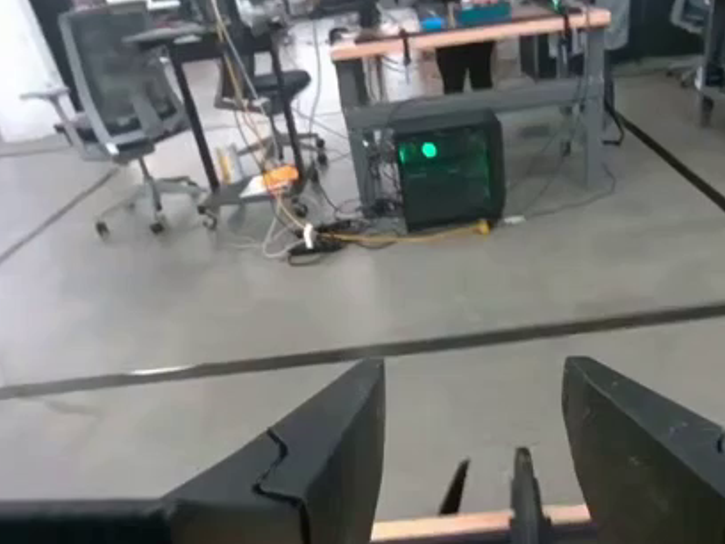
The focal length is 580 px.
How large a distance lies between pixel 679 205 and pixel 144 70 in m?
2.846

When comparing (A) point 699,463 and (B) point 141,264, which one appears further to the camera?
(B) point 141,264

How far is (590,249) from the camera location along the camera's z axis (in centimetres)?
240.6

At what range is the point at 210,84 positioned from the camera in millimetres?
3521

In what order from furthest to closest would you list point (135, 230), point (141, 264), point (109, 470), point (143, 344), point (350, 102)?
1. point (135, 230)
2. point (141, 264)
3. point (350, 102)
4. point (143, 344)
5. point (109, 470)

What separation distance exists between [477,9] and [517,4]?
0.713 ft

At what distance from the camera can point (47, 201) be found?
421.6cm

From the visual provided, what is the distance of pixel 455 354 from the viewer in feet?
6.408

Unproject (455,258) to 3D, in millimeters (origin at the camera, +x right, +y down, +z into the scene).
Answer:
(422, -59, 2545)

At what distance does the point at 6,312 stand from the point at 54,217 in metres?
1.268

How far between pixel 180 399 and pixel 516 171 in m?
2.168

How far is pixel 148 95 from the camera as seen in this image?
3301mm

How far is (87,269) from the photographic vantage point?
3.132 m

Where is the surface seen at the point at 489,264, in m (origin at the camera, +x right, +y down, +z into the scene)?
(0.556, -0.034, 2.459)

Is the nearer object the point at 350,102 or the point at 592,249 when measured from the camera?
the point at 592,249

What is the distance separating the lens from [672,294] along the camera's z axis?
2007mm

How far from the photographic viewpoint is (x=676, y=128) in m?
3.504

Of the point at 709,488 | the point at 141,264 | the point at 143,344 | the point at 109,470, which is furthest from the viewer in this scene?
the point at 141,264

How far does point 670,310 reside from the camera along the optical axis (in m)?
1.923

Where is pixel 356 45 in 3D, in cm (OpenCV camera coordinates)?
(-1.9, -98.9, 254.7)

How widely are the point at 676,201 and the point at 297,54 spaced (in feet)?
7.544

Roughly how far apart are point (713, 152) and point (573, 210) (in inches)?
42.83
